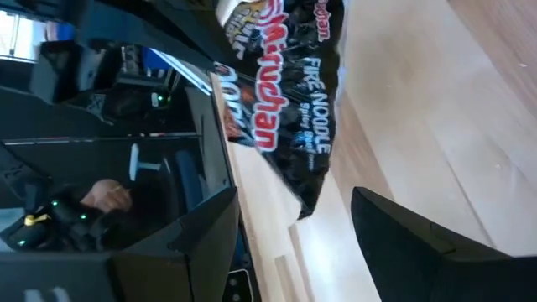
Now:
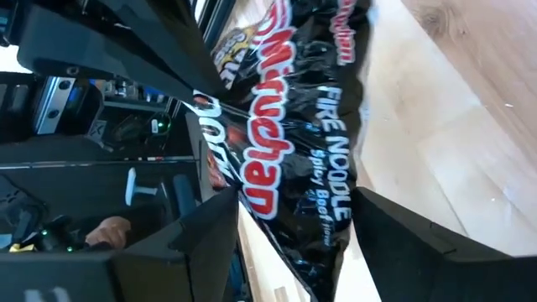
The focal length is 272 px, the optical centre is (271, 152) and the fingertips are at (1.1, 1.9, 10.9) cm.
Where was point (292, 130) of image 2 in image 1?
[286, 90]
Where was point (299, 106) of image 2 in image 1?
[291, 73]
